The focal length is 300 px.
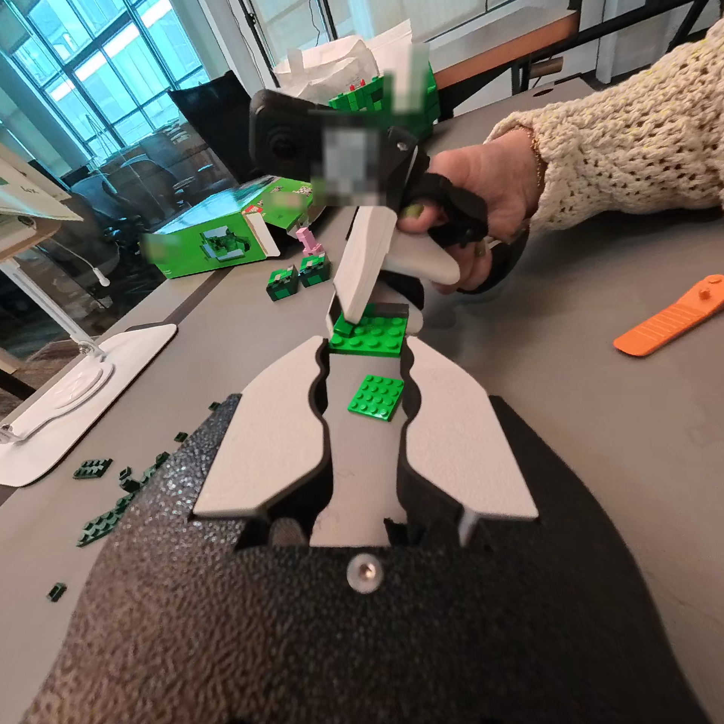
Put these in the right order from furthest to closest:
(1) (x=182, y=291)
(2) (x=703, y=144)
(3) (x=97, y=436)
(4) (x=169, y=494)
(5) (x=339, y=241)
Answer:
1. (1) (x=182, y=291)
2. (5) (x=339, y=241)
3. (3) (x=97, y=436)
4. (2) (x=703, y=144)
5. (4) (x=169, y=494)

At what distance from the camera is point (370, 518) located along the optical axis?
157mm

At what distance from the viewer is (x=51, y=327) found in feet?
10.233

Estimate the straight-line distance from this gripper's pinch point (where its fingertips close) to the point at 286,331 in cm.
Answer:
18.9

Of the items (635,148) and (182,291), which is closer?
(635,148)

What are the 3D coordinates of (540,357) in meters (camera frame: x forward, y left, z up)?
(0.189, -0.111, 0.003)

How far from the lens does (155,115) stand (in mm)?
4104

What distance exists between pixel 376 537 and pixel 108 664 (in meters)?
0.124

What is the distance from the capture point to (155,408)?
11.71 inches

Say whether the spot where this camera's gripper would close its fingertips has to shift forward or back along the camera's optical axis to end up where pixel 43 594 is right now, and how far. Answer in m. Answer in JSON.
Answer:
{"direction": "forward", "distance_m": 0.048}

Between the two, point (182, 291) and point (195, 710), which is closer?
point (195, 710)

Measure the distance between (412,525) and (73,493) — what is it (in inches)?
11.17

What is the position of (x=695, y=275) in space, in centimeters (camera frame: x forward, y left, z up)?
(19.2, -21.0, 5.4)

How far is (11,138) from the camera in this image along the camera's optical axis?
459.1cm

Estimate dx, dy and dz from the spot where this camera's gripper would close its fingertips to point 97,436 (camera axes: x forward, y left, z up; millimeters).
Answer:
(153, 260, -82)

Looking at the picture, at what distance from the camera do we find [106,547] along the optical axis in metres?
0.056

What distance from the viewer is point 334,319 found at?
0.153 meters

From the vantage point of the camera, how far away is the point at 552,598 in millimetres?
47

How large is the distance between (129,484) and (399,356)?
8.94 inches

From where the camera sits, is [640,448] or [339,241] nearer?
[640,448]

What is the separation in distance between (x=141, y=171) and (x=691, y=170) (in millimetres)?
4033

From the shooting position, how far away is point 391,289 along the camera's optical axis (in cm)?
19.4

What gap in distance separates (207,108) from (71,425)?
142.1 cm

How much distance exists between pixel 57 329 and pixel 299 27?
4017 mm

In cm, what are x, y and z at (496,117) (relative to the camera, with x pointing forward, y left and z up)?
(59.8, -26.5, 48.1)

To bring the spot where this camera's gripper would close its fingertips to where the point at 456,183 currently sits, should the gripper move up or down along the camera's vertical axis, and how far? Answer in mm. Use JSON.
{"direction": "up", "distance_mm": 98}

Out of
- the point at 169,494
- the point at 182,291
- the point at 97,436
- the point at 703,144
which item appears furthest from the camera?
the point at 182,291
